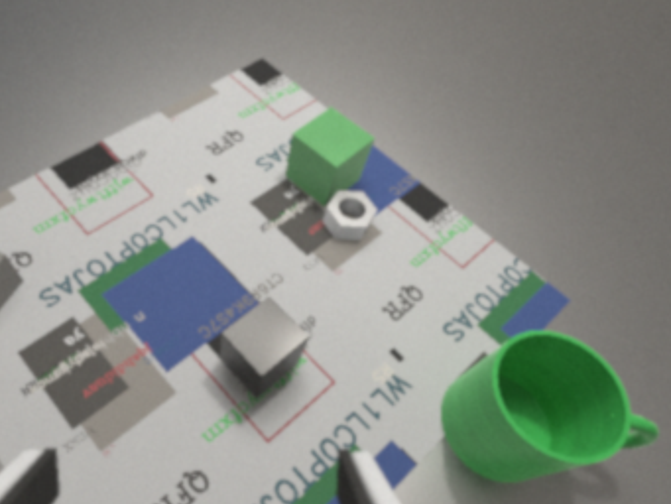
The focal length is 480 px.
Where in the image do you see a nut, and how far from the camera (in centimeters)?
[353,207], 45.4 centimeters

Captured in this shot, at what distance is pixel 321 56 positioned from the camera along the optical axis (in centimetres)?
58.8

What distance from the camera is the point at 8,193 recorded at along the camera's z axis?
0.39 m

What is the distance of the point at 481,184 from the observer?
518 mm

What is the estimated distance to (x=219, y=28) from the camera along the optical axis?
22.93 inches

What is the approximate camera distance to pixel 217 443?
1.031ft

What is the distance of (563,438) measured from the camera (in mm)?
357

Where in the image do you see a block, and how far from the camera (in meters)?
(262, 347), 0.311 meters

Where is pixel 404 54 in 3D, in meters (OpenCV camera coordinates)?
(0.071, -0.225, 0.617)

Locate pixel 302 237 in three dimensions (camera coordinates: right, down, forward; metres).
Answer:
(-0.034, -0.010, 0.433)

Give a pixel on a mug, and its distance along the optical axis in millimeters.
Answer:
(544, 404), 381 millimeters

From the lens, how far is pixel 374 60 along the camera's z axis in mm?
601

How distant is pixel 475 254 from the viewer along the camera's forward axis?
46.3cm
